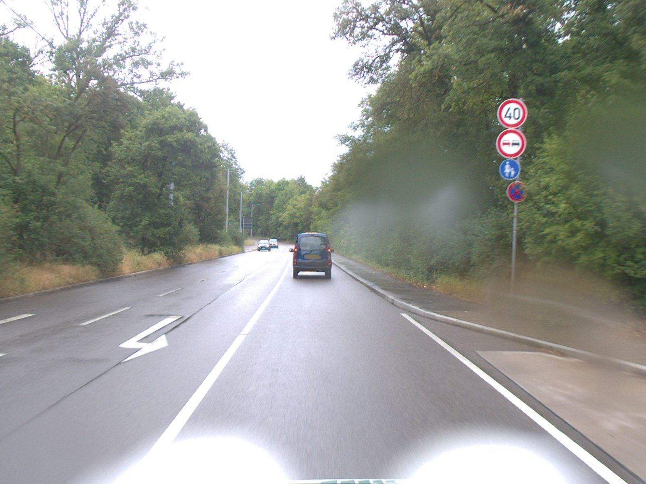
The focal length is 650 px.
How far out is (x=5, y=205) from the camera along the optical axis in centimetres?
1561

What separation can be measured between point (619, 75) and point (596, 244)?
490cm

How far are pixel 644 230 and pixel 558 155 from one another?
7.66 feet

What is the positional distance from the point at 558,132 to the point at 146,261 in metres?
21.1

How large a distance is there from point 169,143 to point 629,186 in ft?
85.6

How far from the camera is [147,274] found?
2798cm

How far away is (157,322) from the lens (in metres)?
12.3

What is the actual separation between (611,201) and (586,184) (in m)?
0.57

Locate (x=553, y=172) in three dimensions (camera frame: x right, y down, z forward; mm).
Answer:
(4455, -1291, 12511)

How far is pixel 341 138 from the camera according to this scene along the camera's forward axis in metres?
47.0

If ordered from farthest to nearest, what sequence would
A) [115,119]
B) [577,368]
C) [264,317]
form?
1. [115,119]
2. [264,317]
3. [577,368]

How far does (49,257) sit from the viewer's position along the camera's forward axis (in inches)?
798

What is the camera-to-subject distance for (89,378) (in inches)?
288

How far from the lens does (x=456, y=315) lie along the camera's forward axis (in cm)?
1275

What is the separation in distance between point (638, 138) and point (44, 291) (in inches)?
587

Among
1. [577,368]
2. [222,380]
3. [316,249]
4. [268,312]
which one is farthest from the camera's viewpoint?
[316,249]

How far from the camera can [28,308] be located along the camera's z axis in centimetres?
1451

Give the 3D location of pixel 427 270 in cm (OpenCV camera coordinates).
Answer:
(362, 94, 2249)

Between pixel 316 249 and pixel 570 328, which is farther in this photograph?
pixel 316 249

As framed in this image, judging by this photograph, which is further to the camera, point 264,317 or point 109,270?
point 109,270

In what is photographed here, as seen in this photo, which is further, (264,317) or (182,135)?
(182,135)

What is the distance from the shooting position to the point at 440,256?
1975cm

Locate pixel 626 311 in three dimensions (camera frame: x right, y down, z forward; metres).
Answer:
(5.43, 1.19, 11.56)
